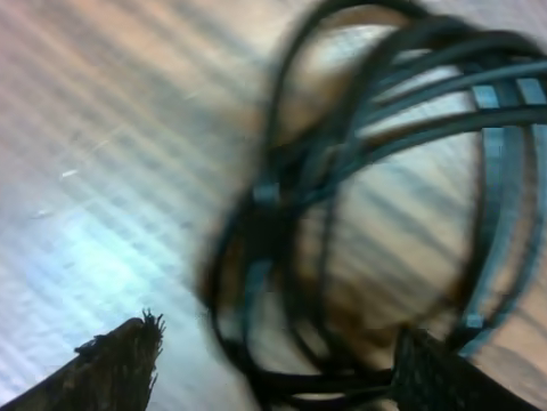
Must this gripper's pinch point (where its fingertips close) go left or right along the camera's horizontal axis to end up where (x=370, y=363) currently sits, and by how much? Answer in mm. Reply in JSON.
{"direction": "right", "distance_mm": 31}

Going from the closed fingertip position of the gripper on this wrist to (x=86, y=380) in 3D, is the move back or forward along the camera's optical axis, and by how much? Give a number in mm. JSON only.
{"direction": "back", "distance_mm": 32}

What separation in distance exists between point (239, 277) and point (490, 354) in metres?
0.086

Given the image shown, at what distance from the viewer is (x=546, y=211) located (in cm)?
11.0

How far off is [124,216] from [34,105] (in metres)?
0.042

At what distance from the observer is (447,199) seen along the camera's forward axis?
0.111 meters

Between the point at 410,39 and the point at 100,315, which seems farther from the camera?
the point at 100,315

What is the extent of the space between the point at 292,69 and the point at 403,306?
81 mm

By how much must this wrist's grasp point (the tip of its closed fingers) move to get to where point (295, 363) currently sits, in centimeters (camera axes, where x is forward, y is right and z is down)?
(2.7, 0.6, 1.8)

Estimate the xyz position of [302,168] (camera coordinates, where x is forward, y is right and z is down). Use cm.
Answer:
(10.5, 0.8, -1.0)

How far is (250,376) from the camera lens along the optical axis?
11.9 centimetres

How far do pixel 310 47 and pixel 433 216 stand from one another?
2.44 inches

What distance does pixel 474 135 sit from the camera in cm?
10.7

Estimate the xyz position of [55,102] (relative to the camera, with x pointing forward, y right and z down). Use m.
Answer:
(0.110, -0.065, -0.031)

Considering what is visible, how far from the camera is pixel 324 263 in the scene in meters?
0.115

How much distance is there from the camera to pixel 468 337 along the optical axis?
4.61 inches

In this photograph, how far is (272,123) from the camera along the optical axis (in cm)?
10.9

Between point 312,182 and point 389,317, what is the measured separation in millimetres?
52

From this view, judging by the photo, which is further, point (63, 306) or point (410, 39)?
point (63, 306)

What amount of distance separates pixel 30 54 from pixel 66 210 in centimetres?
4.7

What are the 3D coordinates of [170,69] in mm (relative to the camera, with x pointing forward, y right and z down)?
(107, -30, -40)

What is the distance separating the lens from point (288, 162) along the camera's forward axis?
10.6 centimetres

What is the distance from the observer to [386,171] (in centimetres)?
11.0

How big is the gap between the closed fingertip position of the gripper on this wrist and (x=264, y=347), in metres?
0.030
